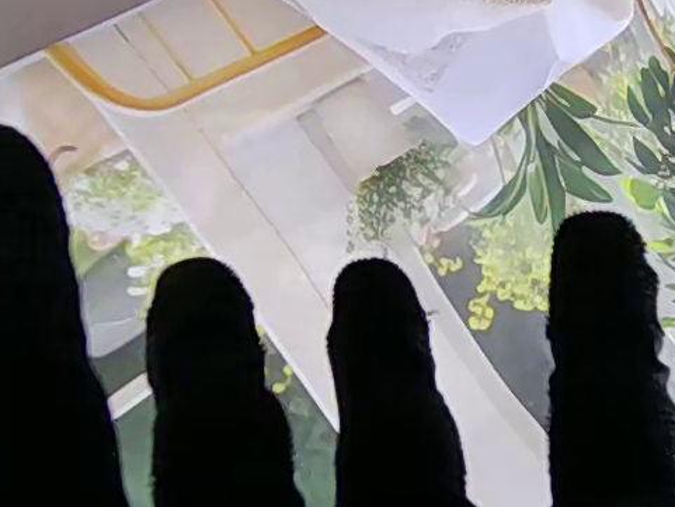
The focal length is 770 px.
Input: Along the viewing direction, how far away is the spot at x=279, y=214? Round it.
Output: approximately 0.54m
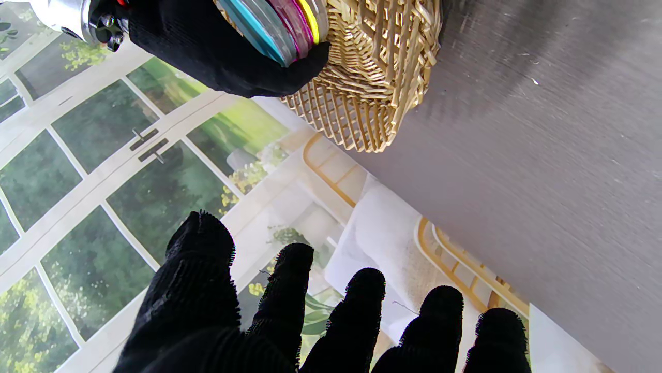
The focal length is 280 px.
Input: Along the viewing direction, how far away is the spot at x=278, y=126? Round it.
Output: approximately 0.62m
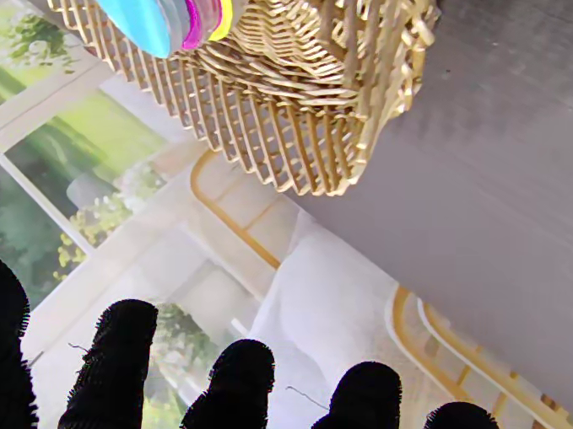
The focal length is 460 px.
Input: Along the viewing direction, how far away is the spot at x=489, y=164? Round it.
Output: approximately 0.27m
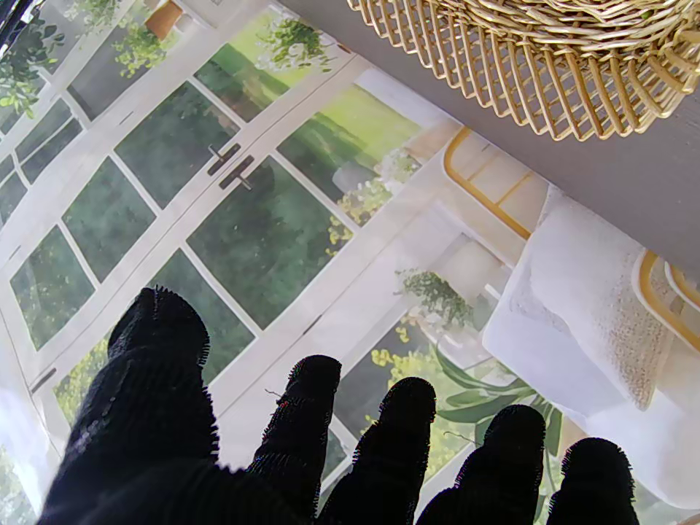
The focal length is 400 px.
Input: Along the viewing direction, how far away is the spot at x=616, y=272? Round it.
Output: approximately 0.47m
